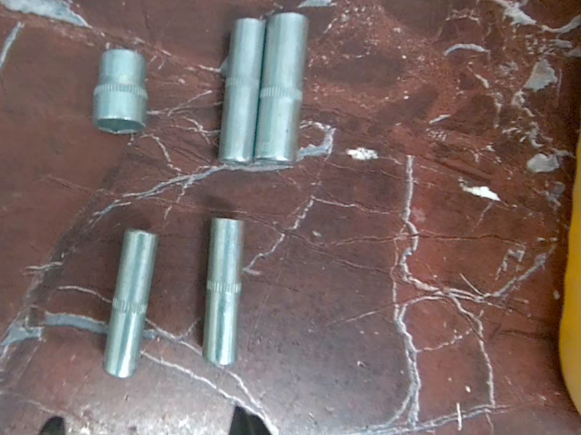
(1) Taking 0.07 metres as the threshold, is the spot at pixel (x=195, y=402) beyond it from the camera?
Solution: Yes
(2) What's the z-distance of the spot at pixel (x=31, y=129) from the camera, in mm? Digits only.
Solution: 135
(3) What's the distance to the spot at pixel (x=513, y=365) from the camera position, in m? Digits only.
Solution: 0.208
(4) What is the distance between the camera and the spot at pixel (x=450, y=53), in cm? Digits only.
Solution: 19.4
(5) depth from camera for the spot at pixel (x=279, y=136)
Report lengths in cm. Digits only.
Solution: 15.5
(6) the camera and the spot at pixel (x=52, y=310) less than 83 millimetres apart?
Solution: No
